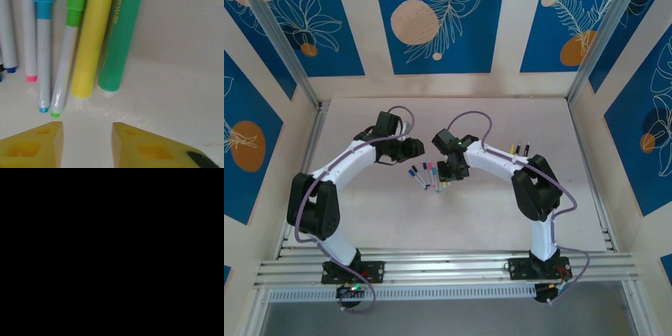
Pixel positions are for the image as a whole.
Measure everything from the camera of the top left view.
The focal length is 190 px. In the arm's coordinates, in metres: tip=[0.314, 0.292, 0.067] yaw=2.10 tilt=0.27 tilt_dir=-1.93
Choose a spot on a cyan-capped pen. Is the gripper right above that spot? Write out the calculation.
Cyan-capped pen: at (43, 44)
Where the gripper would land: (99, 91)
Offset right in the picture ≈ -0.038 m
Offset up in the picture ≈ 0.035 m
Picture right, in the arm's axes = (cos(yaw), sin(yaw)) = (cos(2.10), sin(2.10)) = (-0.505, 0.863)
Picture up, in the arm's axes = (-sin(yaw), cos(yaw)) = (-0.863, -0.505)
Move = offset right · picture right + offset up · picture up = -0.038 · (-0.505, 0.863) + 0.035 · (-0.863, -0.505) = (-0.011, -0.050) m
Target = tip + move = (0.314, 0.292) + (-0.011, -0.050) = (0.303, 0.242) m
Length of the move = √((-0.011)² + (-0.050)²) = 0.051 m
Lined up (within 0.02 m)? 0.051 ≥ 0.02, so no
